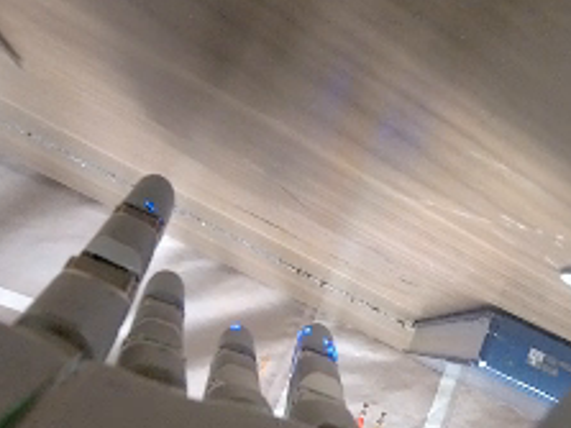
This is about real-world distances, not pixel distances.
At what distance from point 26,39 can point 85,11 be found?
57 mm

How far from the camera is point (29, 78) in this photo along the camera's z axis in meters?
0.235

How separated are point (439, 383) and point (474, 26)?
66.2cm

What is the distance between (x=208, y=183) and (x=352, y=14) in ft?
0.600

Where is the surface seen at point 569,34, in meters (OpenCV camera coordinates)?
(0.036, -0.020, 0.071)

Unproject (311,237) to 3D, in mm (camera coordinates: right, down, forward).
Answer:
(14, 11, 278)

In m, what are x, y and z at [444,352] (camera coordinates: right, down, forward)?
(0.081, 0.065, 0.278)

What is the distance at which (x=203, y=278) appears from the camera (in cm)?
65.7

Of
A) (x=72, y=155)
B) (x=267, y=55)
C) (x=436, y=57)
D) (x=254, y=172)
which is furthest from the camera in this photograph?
(x=72, y=155)

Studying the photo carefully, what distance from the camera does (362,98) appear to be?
4.50 inches

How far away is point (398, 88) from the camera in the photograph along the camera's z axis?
10.4cm

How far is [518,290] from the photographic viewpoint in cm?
19.0

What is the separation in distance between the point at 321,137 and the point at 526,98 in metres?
0.064

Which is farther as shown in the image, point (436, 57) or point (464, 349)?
point (464, 349)

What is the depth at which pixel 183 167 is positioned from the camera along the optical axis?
0.859 feet

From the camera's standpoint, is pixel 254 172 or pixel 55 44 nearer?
pixel 55 44

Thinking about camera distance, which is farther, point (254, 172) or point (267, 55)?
point (254, 172)

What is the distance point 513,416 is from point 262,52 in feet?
2.303

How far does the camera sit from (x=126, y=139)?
26.5 cm

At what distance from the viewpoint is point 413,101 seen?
10.6cm

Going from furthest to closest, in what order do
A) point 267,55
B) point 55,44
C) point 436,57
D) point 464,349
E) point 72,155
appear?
point 72,155
point 464,349
point 55,44
point 267,55
point 436,57

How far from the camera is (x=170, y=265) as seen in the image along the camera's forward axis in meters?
0.655

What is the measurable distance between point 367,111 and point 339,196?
2.76 inches
